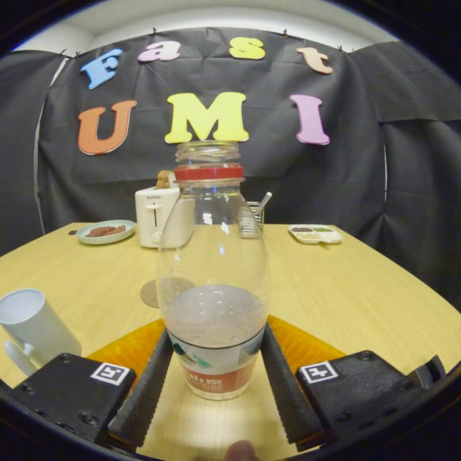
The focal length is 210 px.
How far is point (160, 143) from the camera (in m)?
0.765
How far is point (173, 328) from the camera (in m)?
0.103
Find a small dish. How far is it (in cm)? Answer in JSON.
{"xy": [312, 234], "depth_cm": 53.6}
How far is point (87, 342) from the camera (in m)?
0.191
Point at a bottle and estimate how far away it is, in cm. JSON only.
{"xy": [212, 269], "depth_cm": 9.2}
